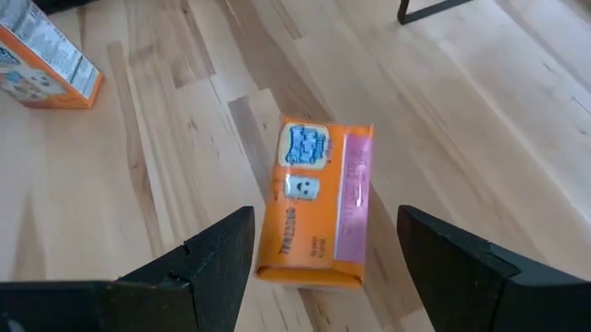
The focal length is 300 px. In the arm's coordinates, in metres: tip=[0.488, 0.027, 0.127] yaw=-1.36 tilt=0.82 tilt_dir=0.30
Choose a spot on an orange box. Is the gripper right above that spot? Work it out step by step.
Orange box: pixel (50, 77)
Where the gripper would land: (331, 221)
Offset right in the picture ≈ -0.239 m
Offset up in the picture ≈ 0.152 m
Picture right, in the arm's axes = (cos(yaw), sin(yaw)) = (cos(-1.36), sin(-1.36)) = (0.209, -0.978)
Picture up, in the arm's axes = (-sin(yaw), cos(yaw)) = (0.978, 0.209)
Move = offset right × picture right + offset up × picture up = -0.239 × (0.209, -0.978) + 0.152 × (0.978, 0.209) = (0.099, 0.266) m
Target = tip + move = (0.488, 0.027) + (0.099, 0.266) = (0.587, 0.293) m
Length of the move = √(0.099² + 0.266²) = 0.284 m
Lined up (within 0.02 m)? 0.284 ≥ 0.02, so no
